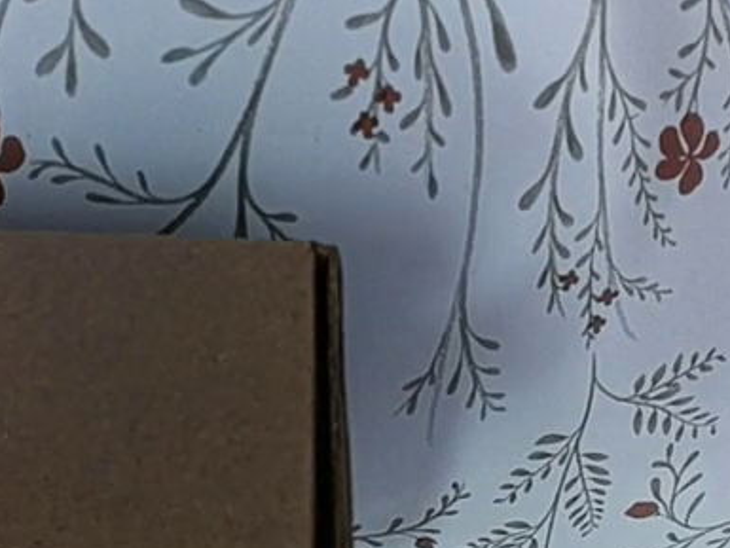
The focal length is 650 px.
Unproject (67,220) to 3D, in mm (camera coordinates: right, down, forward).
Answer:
(-50, -9, 102)

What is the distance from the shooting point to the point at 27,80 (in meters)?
0.088

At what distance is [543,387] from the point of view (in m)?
0.130

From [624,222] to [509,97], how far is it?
0.110 ft

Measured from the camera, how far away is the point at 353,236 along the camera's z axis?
0.108 meters

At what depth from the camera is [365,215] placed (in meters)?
0.106

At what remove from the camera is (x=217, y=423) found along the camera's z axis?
0.212 feet

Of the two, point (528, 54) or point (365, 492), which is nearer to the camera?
point (528, 54)

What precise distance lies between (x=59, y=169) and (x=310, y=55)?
0.045m

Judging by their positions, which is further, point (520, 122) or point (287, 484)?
point (520, 122)

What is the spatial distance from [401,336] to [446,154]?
36 millimetres

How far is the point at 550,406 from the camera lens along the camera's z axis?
0.437ft

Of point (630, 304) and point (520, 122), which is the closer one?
point (520, 122)

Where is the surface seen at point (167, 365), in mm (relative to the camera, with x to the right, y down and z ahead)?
(-22, 10, 68)

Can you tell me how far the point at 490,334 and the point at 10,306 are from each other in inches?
3.32

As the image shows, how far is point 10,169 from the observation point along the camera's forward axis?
0.096 metres

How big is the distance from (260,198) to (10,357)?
0.049 meters

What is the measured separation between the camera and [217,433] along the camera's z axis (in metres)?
0.064

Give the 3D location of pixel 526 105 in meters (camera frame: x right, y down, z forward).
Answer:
(0.026, -0.027, 0.099)

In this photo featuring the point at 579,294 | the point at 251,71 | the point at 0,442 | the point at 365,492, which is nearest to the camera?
the point at 0,442

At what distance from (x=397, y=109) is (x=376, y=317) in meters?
0.039

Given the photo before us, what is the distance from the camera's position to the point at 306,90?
9.4cm

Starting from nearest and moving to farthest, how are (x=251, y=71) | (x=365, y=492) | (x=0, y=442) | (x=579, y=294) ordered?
(x=0, y=442), (x=251, y=71), (x=579, y=294), (x=365, y=492)
